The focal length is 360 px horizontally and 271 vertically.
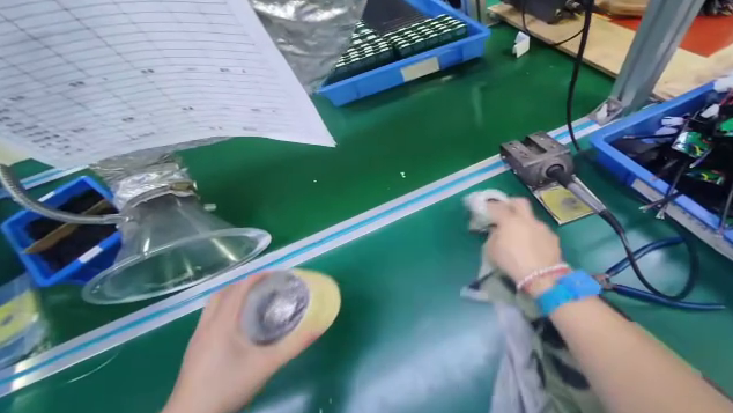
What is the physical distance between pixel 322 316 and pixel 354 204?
0.432 metres

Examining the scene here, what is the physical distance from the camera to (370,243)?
1.803 feet

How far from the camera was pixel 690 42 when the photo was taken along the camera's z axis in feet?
1.734

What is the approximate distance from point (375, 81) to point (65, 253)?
0.598 m

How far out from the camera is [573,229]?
447mm

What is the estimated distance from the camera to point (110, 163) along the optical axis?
50.1cm

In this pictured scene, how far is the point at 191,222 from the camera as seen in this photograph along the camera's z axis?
20.06 inches

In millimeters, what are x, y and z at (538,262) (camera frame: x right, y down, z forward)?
(180, 76, 372)

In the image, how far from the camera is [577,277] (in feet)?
1.038

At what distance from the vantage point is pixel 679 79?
1.580 feet

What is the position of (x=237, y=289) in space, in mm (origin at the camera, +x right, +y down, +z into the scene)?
(-110, 92, 383)

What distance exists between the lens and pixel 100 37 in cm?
20.8

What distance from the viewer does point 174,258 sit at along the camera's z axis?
1.757 ft

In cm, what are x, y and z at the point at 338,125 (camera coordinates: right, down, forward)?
(-5.5, -21.5, 71.6)

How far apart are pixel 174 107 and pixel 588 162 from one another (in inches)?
18.47

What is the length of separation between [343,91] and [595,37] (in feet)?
1.731
